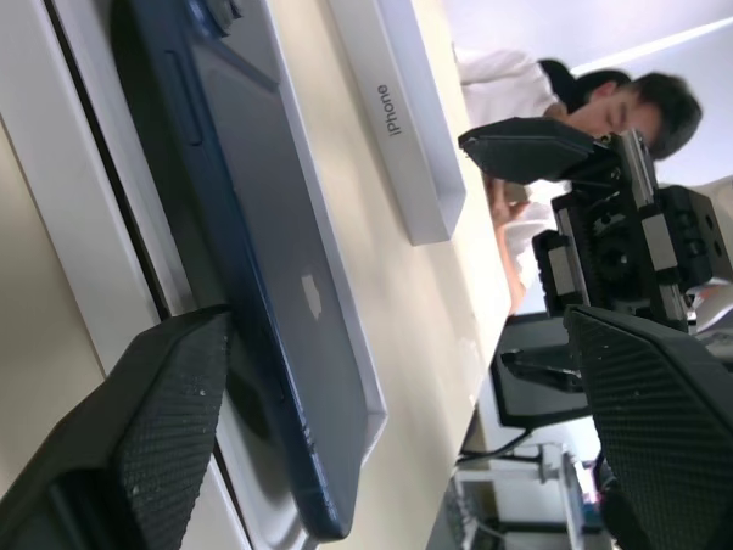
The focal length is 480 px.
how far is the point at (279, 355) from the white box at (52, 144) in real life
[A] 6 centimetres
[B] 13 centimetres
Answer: A
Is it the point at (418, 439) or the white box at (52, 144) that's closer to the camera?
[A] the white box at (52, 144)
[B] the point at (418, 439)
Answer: A
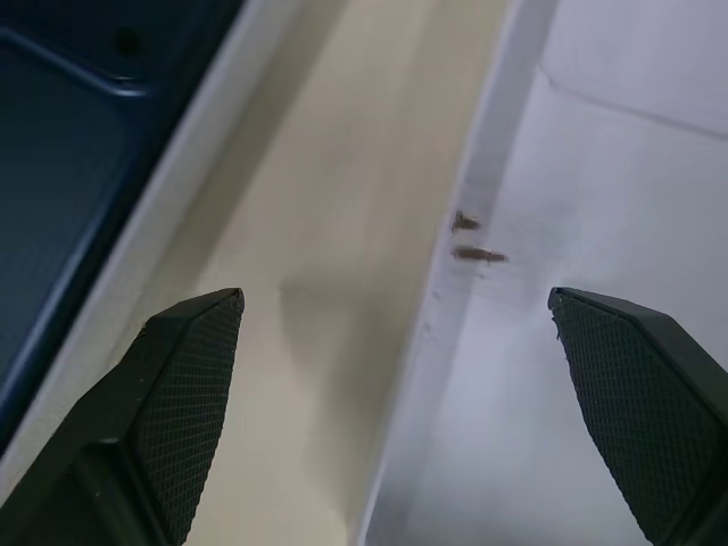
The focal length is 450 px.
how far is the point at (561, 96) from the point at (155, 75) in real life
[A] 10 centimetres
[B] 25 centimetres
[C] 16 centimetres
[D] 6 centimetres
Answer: A
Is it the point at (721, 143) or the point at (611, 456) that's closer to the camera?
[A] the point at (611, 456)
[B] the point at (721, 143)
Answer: A
